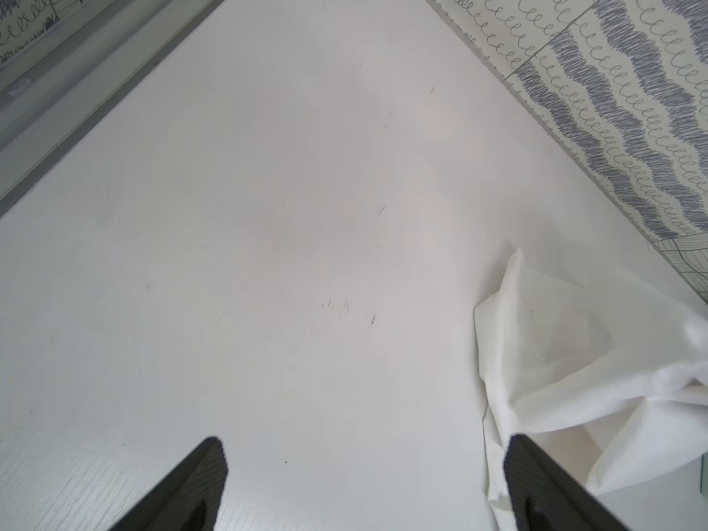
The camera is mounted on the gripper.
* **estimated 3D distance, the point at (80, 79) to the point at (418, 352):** 37.2 cm
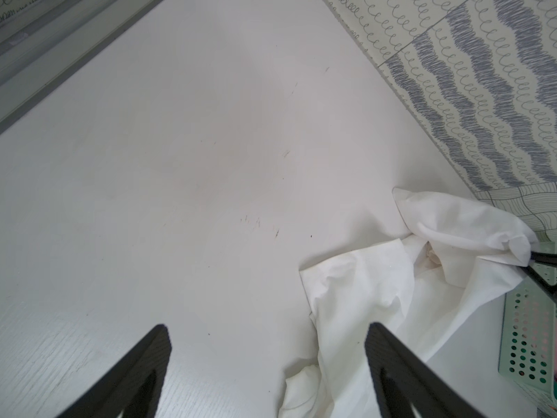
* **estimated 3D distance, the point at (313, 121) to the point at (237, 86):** 12.7 cm
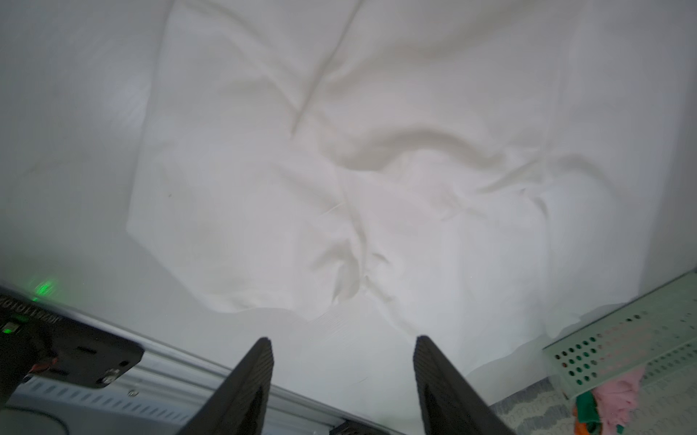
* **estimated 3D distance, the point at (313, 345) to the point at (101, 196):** 26.3 cm
